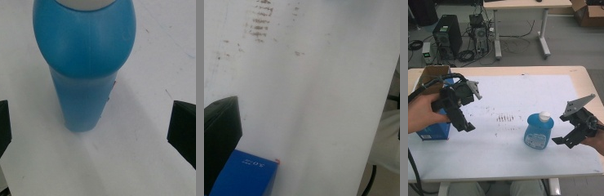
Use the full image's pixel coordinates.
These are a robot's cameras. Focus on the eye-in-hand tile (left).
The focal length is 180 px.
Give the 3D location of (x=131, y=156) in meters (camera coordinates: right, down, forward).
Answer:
(0.040, 0.071, 0.225)

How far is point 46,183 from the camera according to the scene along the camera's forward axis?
20.1 cm

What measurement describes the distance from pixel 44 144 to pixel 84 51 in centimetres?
16.8

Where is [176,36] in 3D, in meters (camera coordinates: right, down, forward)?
(0.121, -0.096, 0.296)

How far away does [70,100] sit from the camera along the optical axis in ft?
0.39

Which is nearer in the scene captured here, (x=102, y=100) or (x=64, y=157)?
(x=102, y=100)

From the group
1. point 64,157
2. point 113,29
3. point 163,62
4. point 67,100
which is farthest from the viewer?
point 163,62

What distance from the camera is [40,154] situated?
21.1 centimetres

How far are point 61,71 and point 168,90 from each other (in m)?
0.21

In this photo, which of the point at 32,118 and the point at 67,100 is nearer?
the point at 67,100

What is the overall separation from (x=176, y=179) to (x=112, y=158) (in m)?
0.08

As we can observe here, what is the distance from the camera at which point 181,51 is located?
0.943 feet

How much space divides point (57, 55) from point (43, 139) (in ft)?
0.53

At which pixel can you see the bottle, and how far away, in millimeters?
(85,61), 82 millimeters

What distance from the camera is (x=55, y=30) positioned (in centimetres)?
7.7

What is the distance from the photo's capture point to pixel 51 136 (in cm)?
22.0

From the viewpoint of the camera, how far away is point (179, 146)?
9.5 cm

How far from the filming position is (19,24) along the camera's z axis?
0.27 metres
